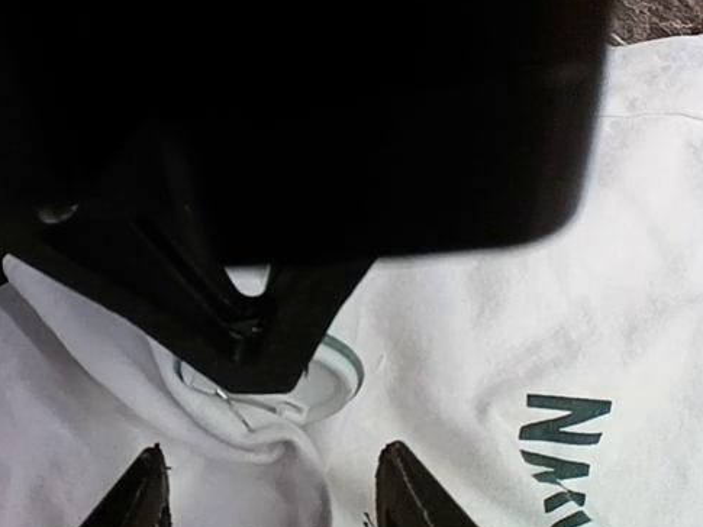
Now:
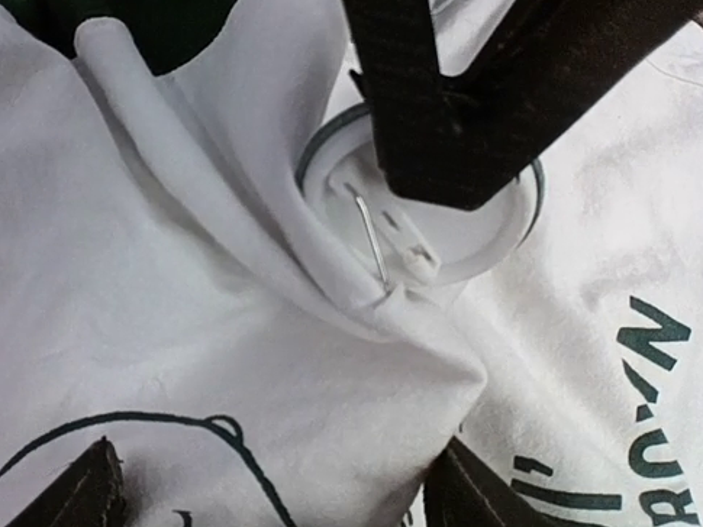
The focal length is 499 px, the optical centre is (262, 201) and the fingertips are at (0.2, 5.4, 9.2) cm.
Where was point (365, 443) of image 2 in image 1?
out of view
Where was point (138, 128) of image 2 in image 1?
[66, 339]
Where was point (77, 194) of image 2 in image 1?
[30, 412]
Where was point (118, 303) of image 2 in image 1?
[83, 478]
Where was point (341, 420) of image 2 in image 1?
out of view
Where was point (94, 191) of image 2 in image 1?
[39, 405]
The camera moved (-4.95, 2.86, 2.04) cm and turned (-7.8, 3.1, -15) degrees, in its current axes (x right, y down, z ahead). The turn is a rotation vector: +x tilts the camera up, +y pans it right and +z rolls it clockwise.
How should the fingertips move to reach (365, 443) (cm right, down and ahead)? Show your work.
Same point in image 1: out of view, so can't triangulate
Estimated depth ~ 8.5 cm
Right of the camera ~ 2.0 cm
Down from the camera ~ 4.6 cm
Offset = (right, down, depth) - fingertips = (2.0, 4.6, 8.5) - (0.2, 5.4, 9.2) = (1.8, -0.8, -0.7) cm
If I closed now, would that point be between the fingertips? yes
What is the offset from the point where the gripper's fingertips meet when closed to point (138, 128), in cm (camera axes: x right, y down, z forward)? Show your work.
Same point in image 1: (66, 339)
Lens distortion: too large to triangulate
Estimated depth ~ 11.6 cm
Right of the camera ~ -3.0 cm
Down from the camera ~ -1.8 cm
Offset = (right, down, depth) - fingertips = (-3.0, -1.8, 11.6) - (0.2, 5.4, 9.2) = (-3.2, -7.2, 2.4) cm
If I closed now, would that point be between the fingertips? no
